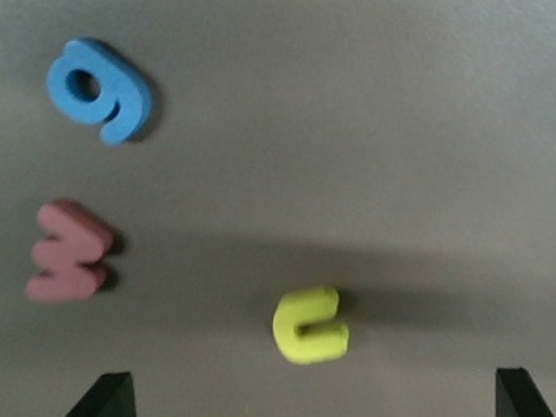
how much deeper in the frame is the spot at pixel x=89, y=299 than the spot at pixel x=389, y=165
[inches]
=> ~1.3 inches
Tell me the distance from the camera to the spot at pixel x=223, y=293. [inches]
=> ~8.8 inches
hey which is further back, the spot at pixel x=293, y=43 or the spot at pixel x=165, y=367
=> the spot at pixel x=165, y=367
